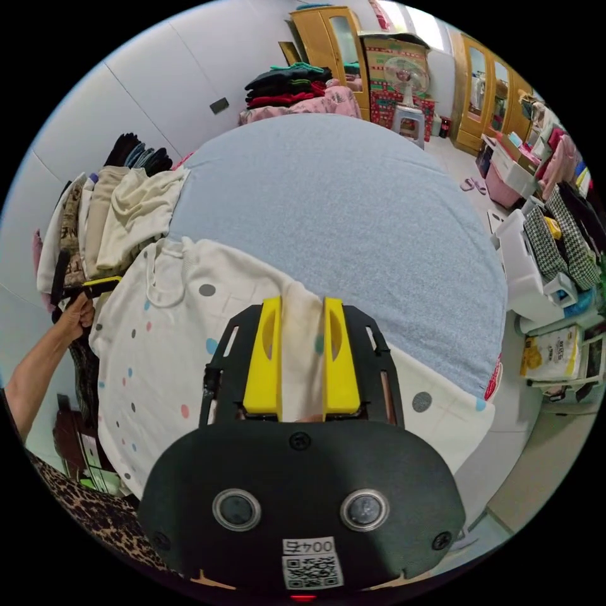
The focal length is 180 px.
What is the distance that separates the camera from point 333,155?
0.234 m

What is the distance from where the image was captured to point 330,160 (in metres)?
0.231

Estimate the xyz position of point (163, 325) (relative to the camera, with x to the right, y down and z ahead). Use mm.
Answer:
(-203, 23, 207)

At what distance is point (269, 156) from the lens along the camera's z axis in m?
0.276

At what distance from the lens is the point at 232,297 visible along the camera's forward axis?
0.615ft

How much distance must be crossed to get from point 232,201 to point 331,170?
0.170 meters

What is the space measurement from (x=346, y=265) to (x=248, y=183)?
0.246m

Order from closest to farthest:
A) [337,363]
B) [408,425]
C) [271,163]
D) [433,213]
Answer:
[337,363] → [408,425] → [433,213] → [271,163]

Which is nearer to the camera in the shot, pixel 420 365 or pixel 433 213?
pixel 420 365

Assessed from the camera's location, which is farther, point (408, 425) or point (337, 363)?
point (408, 425)

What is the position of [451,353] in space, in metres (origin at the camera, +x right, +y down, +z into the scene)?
(0.139, 0.041, 0.128)

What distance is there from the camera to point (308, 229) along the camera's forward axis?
19.9cm

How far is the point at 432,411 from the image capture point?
11.9 centimetres

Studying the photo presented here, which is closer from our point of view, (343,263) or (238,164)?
(343,263)

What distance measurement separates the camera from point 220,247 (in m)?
0.201

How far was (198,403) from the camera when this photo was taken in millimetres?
159

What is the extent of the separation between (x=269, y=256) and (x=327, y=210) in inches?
3.68

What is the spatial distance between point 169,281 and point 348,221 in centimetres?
28.0

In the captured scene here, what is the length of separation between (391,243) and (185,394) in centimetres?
29.1

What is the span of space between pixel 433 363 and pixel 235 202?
34.8cm

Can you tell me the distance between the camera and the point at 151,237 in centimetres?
26.9

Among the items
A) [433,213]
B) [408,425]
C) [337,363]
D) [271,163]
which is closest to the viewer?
[337,363]

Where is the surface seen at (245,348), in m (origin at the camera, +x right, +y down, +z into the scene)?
(-0.028, 0.019, 0.083)
